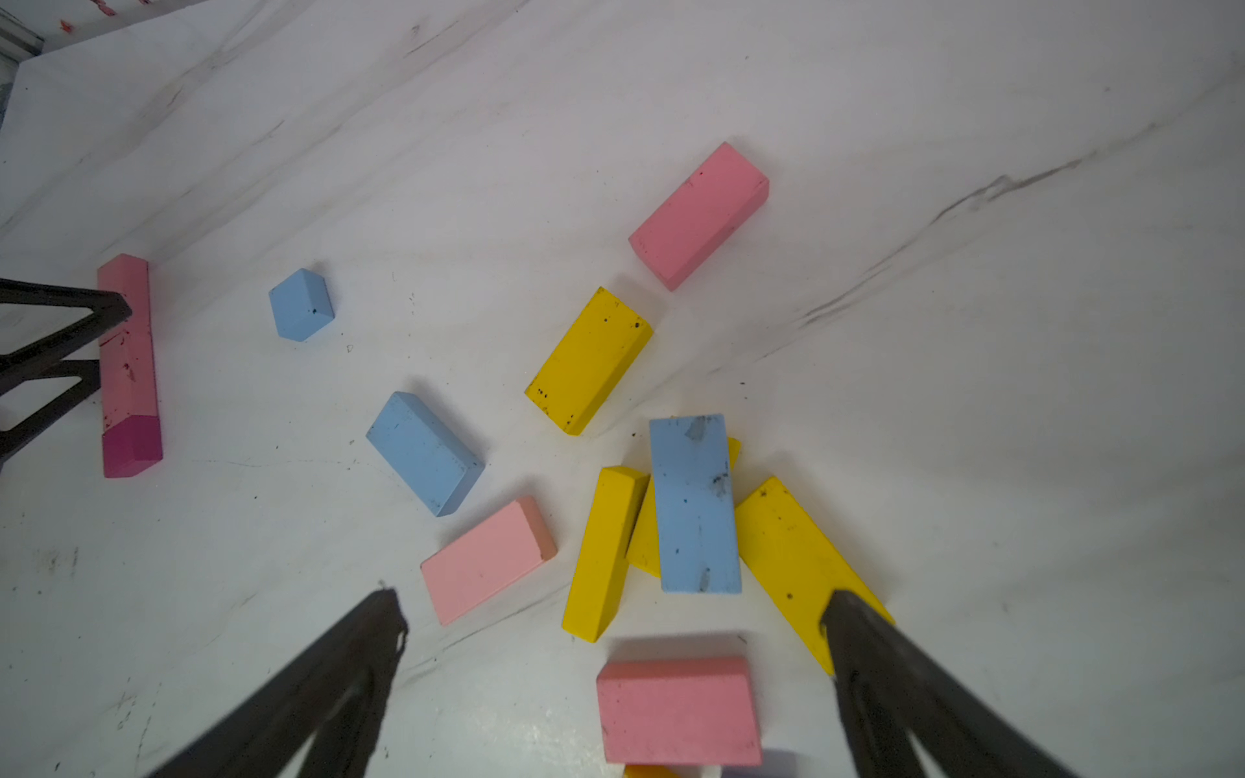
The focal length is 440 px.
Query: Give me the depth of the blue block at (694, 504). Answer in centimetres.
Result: 16.3 centimetres.
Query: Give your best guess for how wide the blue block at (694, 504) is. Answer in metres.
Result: roughly 0.029 metres
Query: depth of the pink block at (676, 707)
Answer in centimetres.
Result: Close to 16.8 centimetres.
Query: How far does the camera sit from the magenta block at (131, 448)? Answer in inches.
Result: Close to 11.0 inches.
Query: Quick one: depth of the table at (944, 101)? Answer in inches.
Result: Roughly 7.5 inches.
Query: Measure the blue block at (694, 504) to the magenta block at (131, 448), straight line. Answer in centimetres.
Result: Roughly 35.7 centimetres in a straight line.
